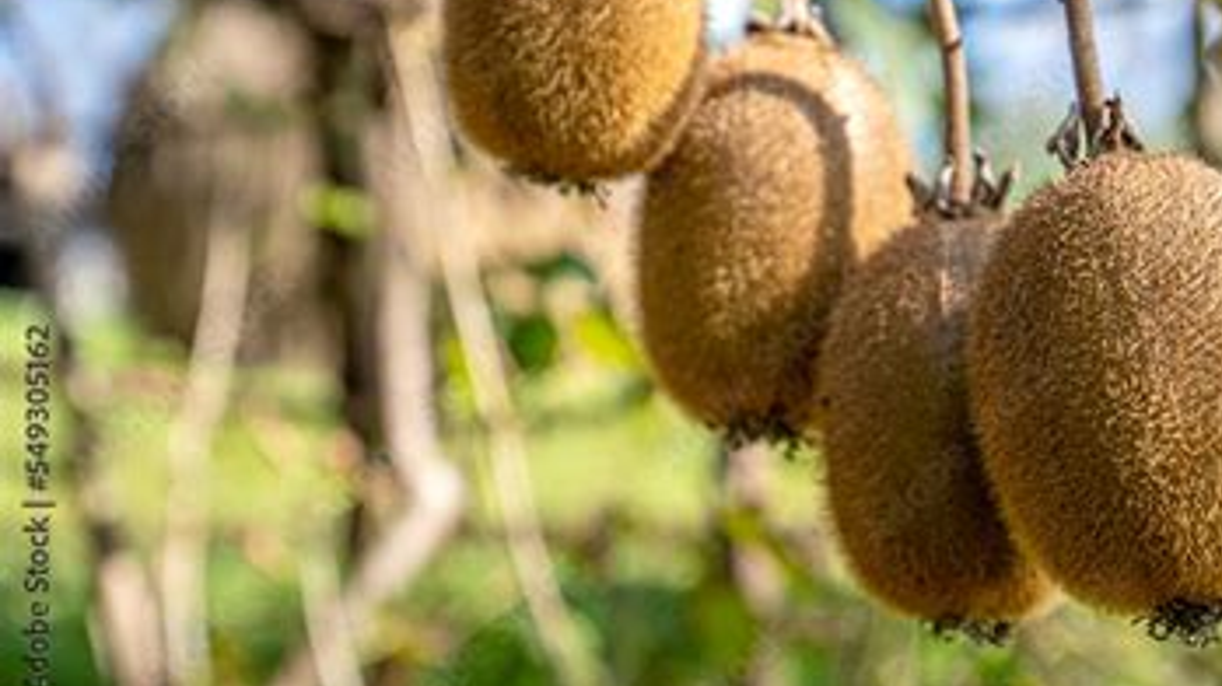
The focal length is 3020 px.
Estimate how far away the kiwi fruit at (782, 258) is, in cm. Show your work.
Endpoints: (850, 56), (673, 400)
Actual span ≈ 6.2 cm
Apparent span = √((850 - 673)² + (400 - 56)²) = 387 px
Depth = focal length · actual span / apparent span = 3020 · 6.2 / 387 = 48.4 cm
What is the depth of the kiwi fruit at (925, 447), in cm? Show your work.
Endpoints: (914, 223), (973, 627)
Actual span ≈ 5.9 cm
Apparent span = √((973 - 914)² + (627 - 223)²) = 408 px
Depth = focal length · actual span / apparent span = 3020 · 5.9 / 408 = 43.7 cm
